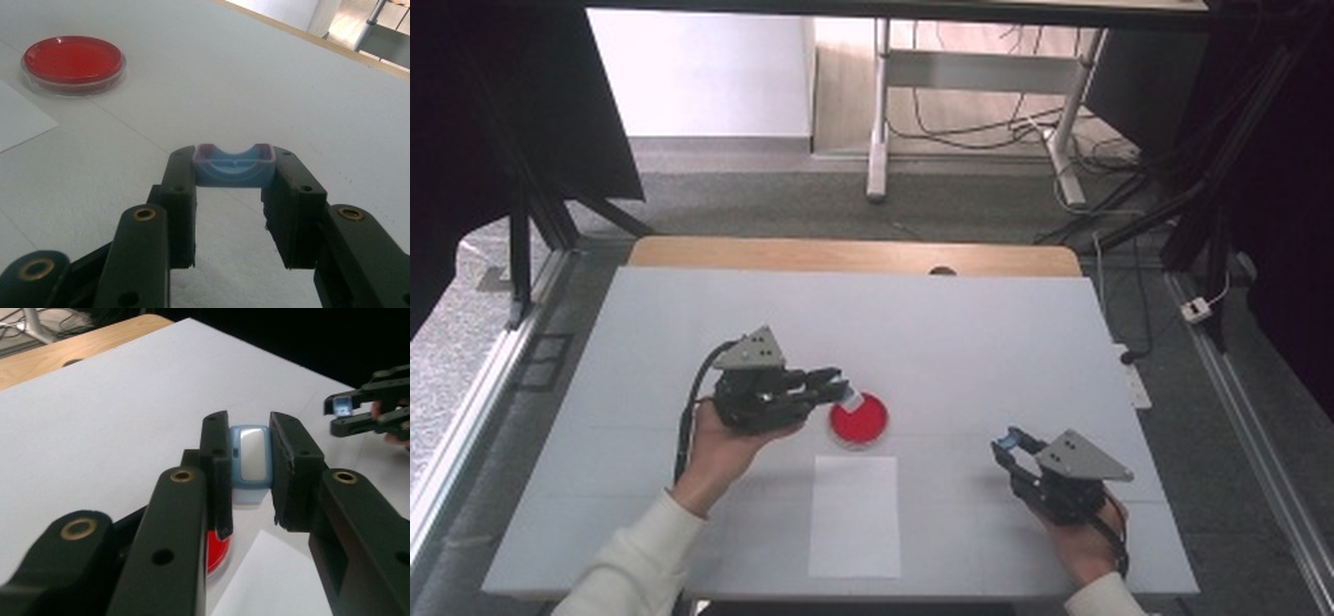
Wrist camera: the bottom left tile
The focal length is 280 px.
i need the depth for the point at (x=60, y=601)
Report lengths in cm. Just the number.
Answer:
4.8
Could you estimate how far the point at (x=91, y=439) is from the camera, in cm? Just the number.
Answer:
30.0
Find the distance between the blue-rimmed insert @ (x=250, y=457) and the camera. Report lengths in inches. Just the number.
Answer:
4.1
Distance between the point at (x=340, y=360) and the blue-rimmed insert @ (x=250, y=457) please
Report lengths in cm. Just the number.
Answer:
66.4
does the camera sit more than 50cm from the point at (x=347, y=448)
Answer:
no
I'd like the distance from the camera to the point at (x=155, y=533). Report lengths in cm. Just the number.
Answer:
6.0
